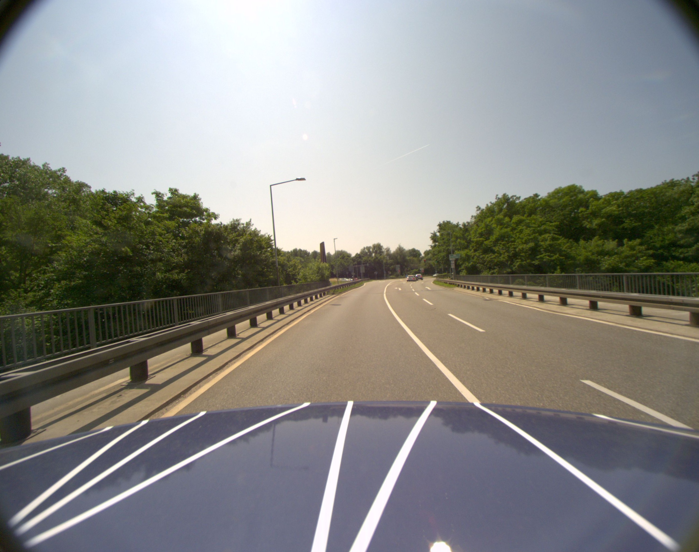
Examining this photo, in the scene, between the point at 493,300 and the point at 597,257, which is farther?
the point at 597,257

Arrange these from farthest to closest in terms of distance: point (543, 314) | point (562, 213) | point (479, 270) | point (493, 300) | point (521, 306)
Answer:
1. point (562, 213)
2. point (479, 270)
3. point (493, 300)
4. point (521, 306)
5. point (543, 314)

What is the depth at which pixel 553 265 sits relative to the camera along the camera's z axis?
2935cm

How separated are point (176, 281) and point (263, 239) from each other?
804cm

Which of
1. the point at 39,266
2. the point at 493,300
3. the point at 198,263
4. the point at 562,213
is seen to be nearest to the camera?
the point at 493,300

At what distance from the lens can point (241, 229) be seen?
67.1ft

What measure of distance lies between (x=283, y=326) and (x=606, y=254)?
142 feet

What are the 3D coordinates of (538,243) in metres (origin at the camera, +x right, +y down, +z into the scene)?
(23.43, -4.39, 30.63)

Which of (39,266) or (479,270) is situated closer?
(39,266)

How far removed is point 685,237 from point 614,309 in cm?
5263

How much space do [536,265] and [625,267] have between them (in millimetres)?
9511

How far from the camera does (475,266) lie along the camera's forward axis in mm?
35179

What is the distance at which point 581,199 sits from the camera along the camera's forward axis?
1715 inches

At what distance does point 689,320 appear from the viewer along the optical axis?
6.19 metres

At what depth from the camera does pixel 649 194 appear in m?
42.4

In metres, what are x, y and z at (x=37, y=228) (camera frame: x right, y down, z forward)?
(-26.39, -4.21, 20.70)

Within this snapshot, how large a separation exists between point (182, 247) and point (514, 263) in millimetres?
33831

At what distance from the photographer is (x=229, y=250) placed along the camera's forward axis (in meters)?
17.0

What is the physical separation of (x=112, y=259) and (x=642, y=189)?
240 feet

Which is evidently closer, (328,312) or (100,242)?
(328,312)

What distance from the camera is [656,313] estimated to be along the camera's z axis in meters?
7.12

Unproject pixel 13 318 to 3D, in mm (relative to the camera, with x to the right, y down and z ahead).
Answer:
(-22306, 2627, 16216)

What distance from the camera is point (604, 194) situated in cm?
4919
